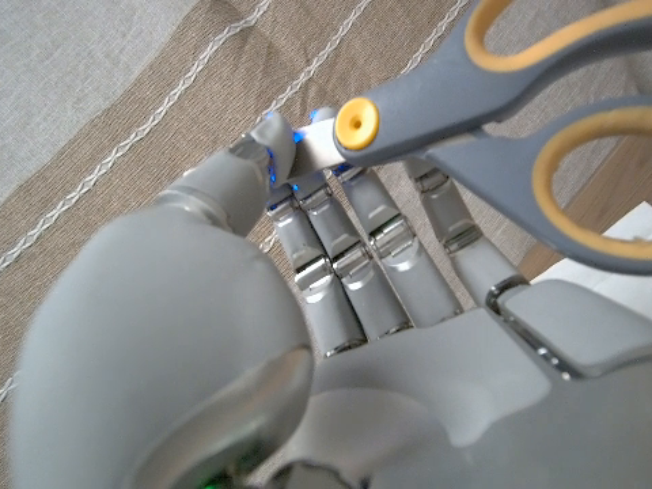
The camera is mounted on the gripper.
range to the scissors at [548, 144]: 7 cm
pixel [602, 222] observed depth: 31 cm
pixel [484, 84] camera distance: 8 cm
measured depth of pixel [158, 101]: 43 cm
